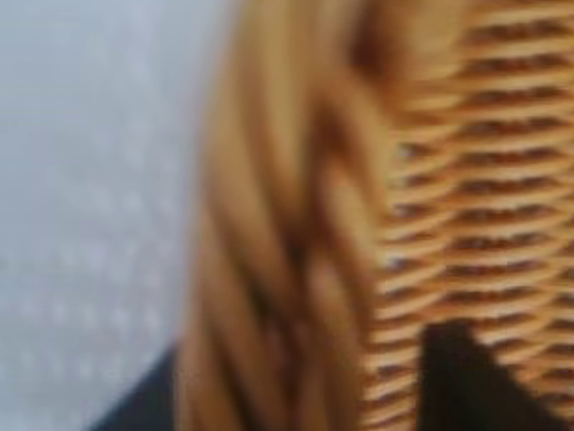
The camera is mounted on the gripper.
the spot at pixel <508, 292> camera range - 6.9 in
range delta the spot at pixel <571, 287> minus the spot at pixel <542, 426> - 3.5 in
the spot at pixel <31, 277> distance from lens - 6.8 in
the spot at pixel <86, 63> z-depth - 6.3 in
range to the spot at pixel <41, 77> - 6.3 in
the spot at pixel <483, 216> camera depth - 6.8 in
